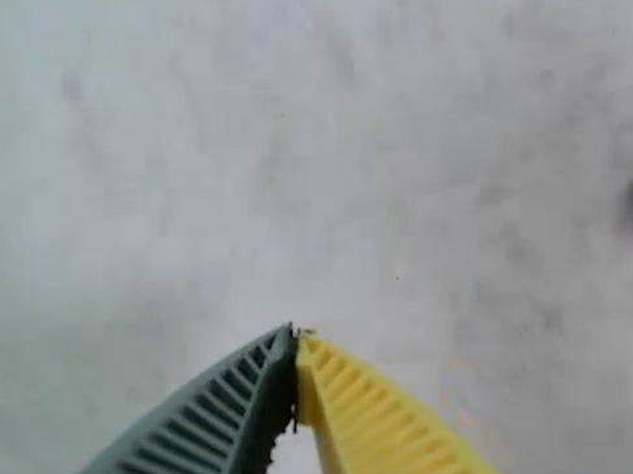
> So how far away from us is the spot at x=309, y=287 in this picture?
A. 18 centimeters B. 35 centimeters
A
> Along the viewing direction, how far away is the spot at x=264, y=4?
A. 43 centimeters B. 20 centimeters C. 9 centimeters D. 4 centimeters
B
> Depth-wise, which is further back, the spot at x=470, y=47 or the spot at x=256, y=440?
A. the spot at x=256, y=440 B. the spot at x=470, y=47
B
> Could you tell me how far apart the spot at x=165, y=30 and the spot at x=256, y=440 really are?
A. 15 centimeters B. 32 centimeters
A
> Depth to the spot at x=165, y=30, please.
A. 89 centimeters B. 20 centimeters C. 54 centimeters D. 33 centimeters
B
